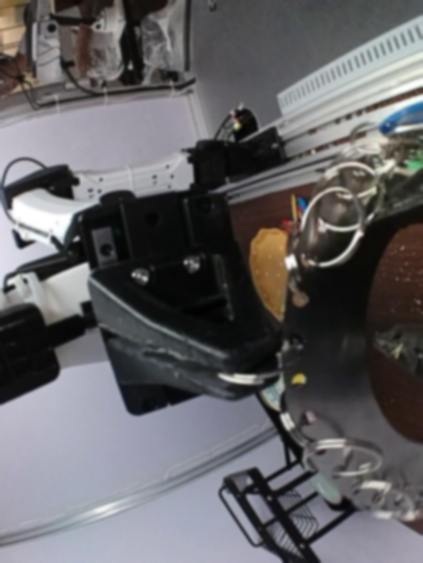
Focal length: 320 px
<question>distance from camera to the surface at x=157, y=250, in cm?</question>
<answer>14.1</answer>
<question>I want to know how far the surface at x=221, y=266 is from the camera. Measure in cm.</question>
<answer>12.4</answer>
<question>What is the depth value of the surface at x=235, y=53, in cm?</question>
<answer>52.7</answer>
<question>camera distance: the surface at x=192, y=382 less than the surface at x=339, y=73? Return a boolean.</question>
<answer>True</answer>
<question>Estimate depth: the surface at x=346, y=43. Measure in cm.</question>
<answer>32.3</answer>
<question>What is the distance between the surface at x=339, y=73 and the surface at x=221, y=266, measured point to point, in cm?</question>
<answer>39.9</answer>
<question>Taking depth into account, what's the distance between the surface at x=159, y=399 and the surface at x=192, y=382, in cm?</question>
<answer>6.9</answer>
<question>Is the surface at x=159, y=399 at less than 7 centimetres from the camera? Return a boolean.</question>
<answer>False</answer>
